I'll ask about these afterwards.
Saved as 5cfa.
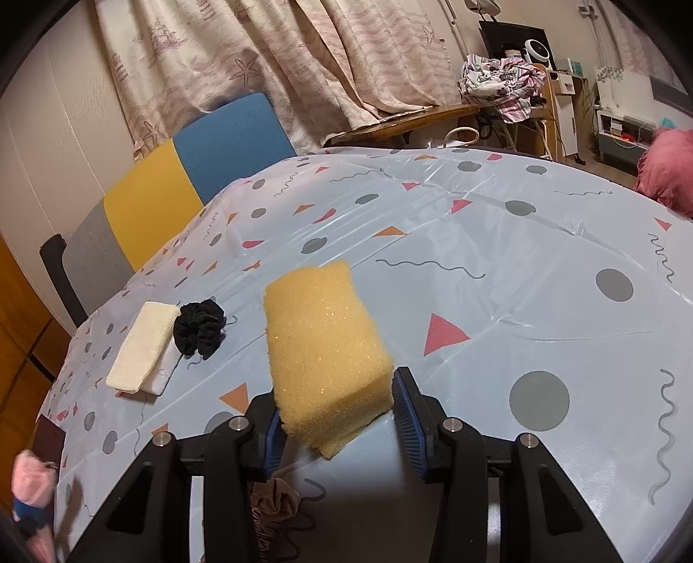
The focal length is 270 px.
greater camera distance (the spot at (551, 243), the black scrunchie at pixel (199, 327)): black scrunchie at pixel (199, 327)
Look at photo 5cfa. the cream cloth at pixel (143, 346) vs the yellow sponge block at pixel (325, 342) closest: yellow sponge block
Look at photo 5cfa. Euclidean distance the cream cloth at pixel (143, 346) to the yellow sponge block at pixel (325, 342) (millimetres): 222
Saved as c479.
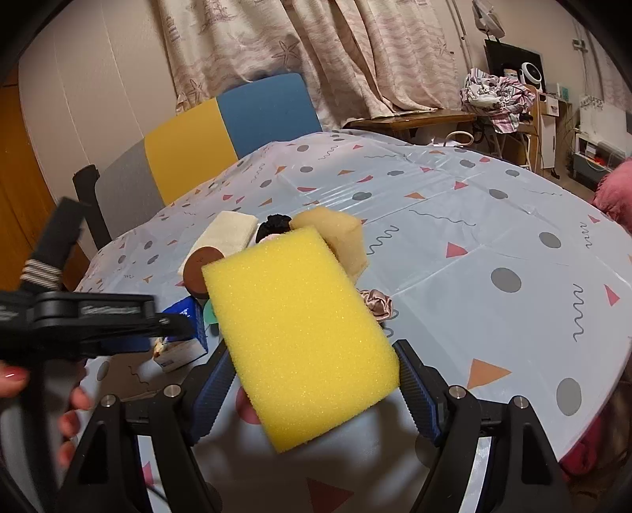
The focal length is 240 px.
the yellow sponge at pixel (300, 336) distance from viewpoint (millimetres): 104
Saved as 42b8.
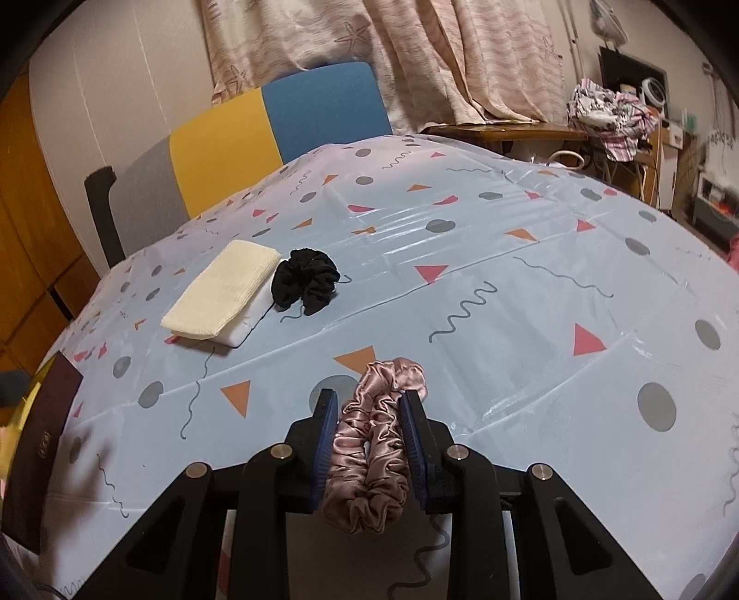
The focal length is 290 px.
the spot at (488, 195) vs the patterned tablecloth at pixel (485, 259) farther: spot at (488, 195)
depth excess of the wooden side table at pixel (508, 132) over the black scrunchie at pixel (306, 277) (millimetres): 411
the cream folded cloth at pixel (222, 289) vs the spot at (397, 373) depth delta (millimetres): 88
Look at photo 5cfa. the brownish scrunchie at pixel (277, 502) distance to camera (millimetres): 78
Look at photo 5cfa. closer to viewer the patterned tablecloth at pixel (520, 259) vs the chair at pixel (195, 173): patterned tablecloth
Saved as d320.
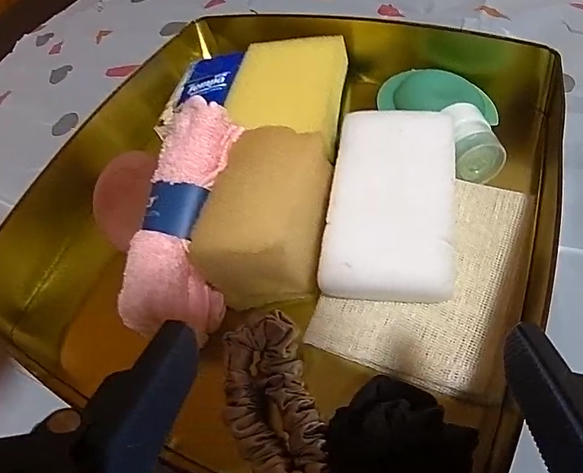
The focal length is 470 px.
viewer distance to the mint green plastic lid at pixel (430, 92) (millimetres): 252
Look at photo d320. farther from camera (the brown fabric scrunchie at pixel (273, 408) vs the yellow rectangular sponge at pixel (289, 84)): yellow rectangular sponge
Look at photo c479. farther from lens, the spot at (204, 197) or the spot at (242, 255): spot at (204, 197)
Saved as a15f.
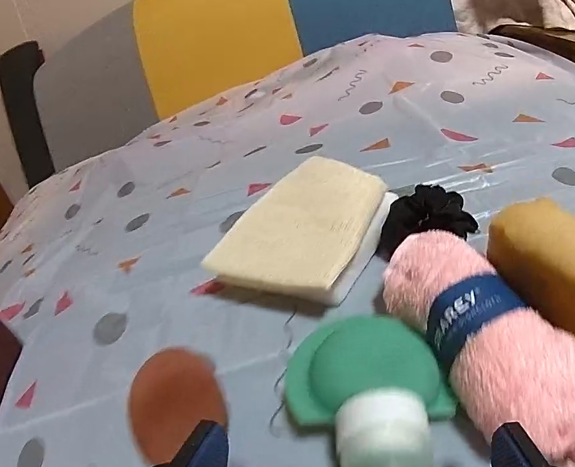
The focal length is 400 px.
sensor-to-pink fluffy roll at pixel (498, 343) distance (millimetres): 131
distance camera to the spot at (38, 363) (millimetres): 271
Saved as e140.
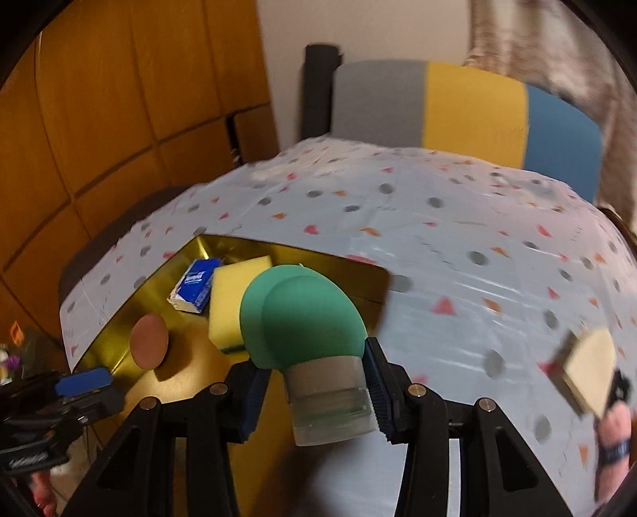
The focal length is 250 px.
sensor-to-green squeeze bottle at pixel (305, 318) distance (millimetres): 99
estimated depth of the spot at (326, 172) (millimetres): 521
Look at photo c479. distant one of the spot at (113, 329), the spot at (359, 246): spot at (359, 246)
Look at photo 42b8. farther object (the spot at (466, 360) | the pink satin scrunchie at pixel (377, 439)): spot at (466, 360)
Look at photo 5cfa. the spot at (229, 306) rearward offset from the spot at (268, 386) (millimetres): 94
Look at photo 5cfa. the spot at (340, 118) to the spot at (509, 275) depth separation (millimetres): 700
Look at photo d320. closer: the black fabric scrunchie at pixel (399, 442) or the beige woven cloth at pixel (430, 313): black fabric scrunchie
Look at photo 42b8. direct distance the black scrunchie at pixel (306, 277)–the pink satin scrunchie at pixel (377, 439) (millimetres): 138
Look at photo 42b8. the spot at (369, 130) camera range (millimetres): 775
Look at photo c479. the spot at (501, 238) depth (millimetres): 203
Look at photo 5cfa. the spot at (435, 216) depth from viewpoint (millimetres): 238
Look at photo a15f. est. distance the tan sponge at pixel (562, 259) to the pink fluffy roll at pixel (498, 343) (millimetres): 44
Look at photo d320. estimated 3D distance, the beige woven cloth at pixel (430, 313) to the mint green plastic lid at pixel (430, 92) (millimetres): 131
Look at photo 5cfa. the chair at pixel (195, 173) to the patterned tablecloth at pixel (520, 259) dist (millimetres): 971
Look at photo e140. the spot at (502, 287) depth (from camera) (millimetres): 253
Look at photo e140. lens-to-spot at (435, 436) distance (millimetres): 52
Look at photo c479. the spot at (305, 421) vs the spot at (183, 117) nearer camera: spot at (305, 421)
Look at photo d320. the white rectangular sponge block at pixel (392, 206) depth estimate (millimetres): 200
